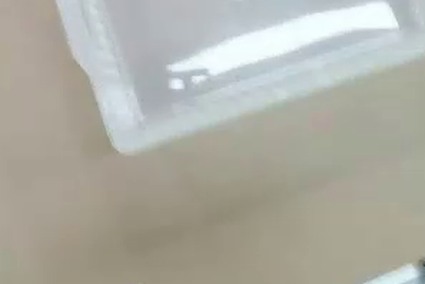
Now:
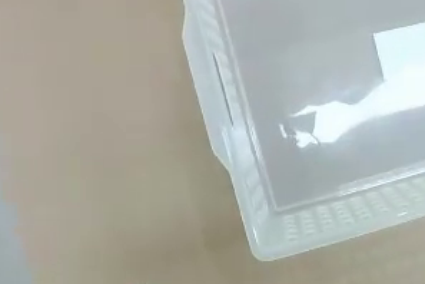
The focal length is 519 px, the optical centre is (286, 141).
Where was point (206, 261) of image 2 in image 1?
[82, 171]
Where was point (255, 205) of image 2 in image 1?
[116, 108]
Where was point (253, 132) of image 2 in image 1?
[116, 50]
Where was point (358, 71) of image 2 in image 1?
out of view
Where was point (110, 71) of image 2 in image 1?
out of view
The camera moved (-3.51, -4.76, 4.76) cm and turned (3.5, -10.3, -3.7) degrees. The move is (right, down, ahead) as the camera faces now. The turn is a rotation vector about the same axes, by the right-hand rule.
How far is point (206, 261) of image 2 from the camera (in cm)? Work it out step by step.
Same point in image 1: (82, 171)
Lens distortion: too large to triangulate
Estimated depth ≈ 37.7 cm
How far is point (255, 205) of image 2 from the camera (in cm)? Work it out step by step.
Same point in image 1: (116, 108)
Lens distortion: too large to triangulate
Estimated depth ≈ 32.7 cm
